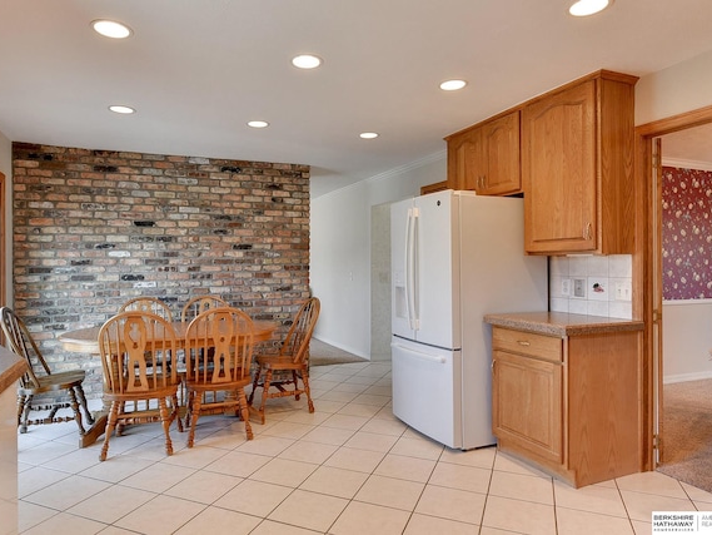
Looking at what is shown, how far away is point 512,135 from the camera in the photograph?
325 cm

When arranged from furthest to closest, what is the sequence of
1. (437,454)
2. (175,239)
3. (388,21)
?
(175,239) → (437,454) → (388,21)

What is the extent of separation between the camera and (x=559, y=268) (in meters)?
3.33

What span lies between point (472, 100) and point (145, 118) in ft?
7.46

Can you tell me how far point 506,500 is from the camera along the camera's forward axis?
2435mm

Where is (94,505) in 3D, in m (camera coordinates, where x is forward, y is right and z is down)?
(2.35, -1.32, 1.20)

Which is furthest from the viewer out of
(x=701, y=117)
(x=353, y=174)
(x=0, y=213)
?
(x=353, y=174)

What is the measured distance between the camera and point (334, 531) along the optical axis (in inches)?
83.9

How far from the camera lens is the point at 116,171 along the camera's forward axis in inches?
172

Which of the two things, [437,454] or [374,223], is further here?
[374,223]

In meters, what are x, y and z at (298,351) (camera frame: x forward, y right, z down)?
(3.93, -0.48, 0.69)

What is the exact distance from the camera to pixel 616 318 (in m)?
2.85

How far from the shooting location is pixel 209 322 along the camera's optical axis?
372cm

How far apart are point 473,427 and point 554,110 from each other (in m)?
2.05

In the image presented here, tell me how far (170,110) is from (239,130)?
24.4 inches

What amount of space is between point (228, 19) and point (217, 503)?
2.28m

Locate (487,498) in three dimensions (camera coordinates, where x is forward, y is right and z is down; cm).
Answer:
(246, 67, 118)

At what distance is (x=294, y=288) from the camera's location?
5.06 metres

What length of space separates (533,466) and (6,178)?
15.0ft

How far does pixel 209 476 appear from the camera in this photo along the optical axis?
269cm

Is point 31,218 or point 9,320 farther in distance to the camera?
point 31,218

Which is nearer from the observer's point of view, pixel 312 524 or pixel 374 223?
pixel 312 524

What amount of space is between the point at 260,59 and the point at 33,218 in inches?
118
